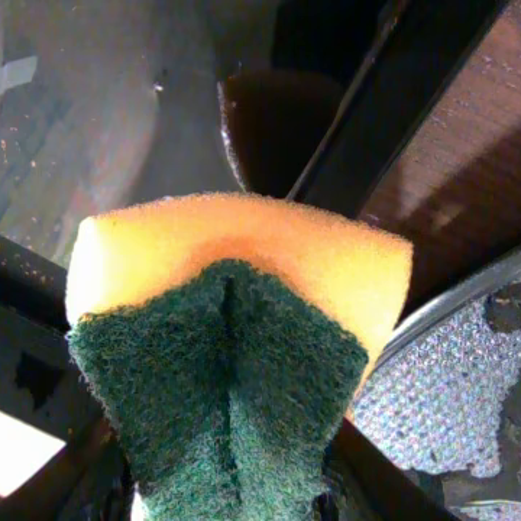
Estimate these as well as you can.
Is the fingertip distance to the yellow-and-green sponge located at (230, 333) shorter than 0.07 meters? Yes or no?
Yes.

